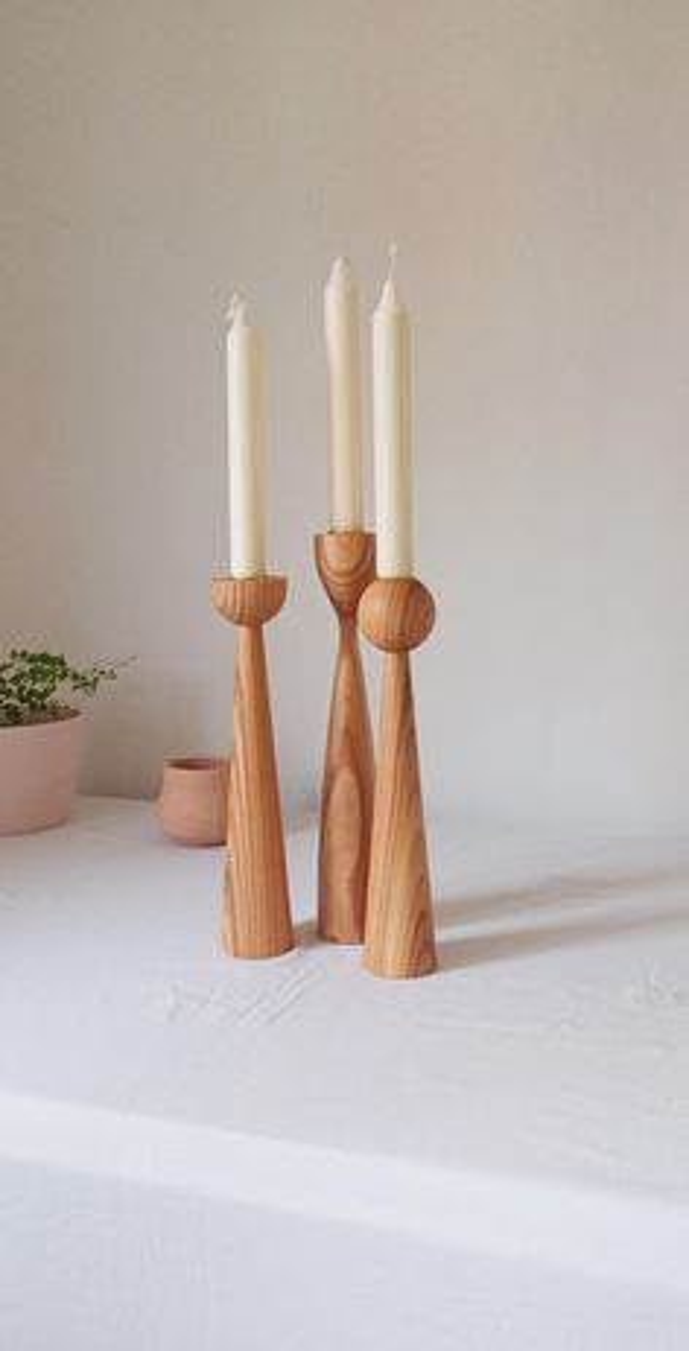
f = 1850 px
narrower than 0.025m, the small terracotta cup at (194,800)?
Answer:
No.
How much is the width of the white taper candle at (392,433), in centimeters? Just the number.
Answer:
1.9
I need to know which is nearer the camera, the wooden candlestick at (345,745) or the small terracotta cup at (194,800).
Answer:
wooden candlestick
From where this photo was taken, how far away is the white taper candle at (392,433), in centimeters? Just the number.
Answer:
101.5
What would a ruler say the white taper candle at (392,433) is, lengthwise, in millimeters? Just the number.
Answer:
181
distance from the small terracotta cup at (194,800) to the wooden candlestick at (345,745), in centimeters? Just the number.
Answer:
23.4
